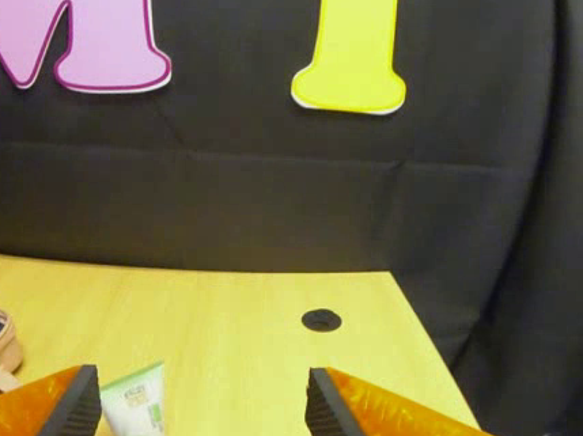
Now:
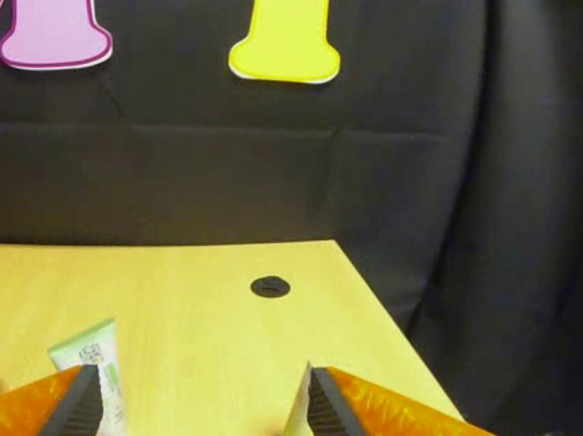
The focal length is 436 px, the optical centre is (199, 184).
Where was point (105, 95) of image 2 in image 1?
[163, 120]
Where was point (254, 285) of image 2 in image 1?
[305, 318]
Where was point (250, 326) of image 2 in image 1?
[297, 359]
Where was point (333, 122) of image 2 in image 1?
[396, 154]
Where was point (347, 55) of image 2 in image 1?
[412, 84]
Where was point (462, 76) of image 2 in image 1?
[527, 106]
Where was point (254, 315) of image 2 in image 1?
[303, 348]
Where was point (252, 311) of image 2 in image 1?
[300, 344]
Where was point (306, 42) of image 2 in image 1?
[371, 71]
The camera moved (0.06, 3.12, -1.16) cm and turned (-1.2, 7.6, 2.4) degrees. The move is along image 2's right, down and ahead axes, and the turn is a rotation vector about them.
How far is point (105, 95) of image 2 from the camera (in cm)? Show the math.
In image 1: (163, 120)
Lens distortion: too large to triangulate
Estimated depth ≈ 56.1 cm
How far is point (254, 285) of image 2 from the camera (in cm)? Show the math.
In image 1: (305, 318)
Lens distortion: too large to triangulate
Estimated depth ≈ 58.2 cm
